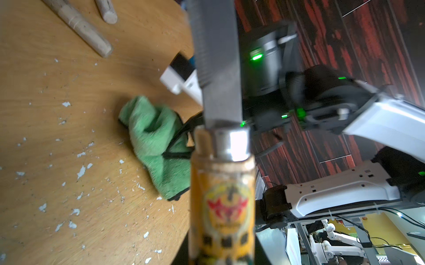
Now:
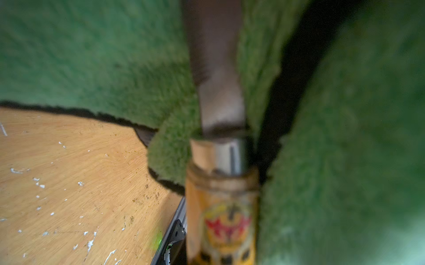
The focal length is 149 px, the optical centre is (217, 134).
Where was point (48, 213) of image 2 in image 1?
hidden
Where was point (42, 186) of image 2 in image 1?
hidden
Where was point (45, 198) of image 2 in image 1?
hidden
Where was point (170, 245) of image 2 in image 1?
on the gripper
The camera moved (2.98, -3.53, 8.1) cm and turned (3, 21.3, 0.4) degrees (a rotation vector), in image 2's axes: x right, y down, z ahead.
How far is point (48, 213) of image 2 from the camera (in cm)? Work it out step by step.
Same point in image 1: hidden, so can't triangulate
Estimated depth ≈ 19.4 cm
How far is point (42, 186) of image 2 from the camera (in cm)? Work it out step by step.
Same point in image 1: hidden, so can't triangulate
Estimated depth ≈ 19.8 cm
